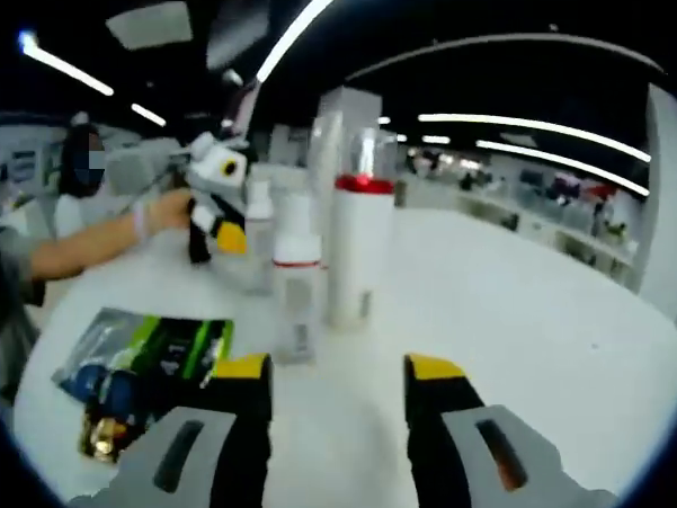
Prompt: Need the camera-distance difference: the point at (176,219) minus the point at (362,376). I need it in mm. A rough figure will do. Reply in plain English.
Response: Roughly 156mm.

Prompt: What's the straight distance from the point at (176,219) over to the point at (400,356)? I need it in mm. A rough figure will do. Reply in plain English.
Response: Roughly 361mm in a straight line.

Prompt: Quick one: the point at (448,229) or the point at (400,356), which is farther out from the camera? Reply in plain English.
Response: I think the point at (448,229).

Prompt: Let me know the depth of the point at (226,202). I need it in mm. A rough figure will do. Reply in plain English.
Response: Around 315mm.

Prompt: For this image, determine the depth of the point at (501,222). I need it in mm. A rough figure will do. Reply in plain English.
Response: About 1979mm from the camera.

Prompt: What's the camera depth reading for the point at (531,353)? I need it in mm. A rough figure will do. Reply in plain English.
Response: Roughly 167mm from the viewpoint.

Prompt: What's the length of the vector from the point at (501,222) to the point at (531,353)? I need it in mm. A rough figure will do. Reply in plain English.
Response: About 2348mm apart.

Prompt: Please give distance of the point at (226,202) from the point at (448,229). I need it in mm. A rough figure will do. Reply in plain English.
Response: It's about 557mm.

